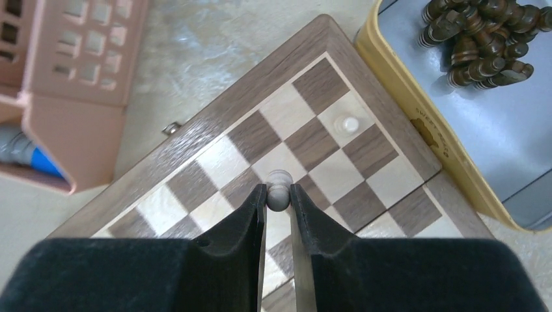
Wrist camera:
Query: Lateral offset direction of the board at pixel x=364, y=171 relative to the TCP: left or right?
Result: Right
Query: How far does the TCP still need to travel forward to reach the level of the board? No need to be exact. Spell it out.
Result: Four centimetres
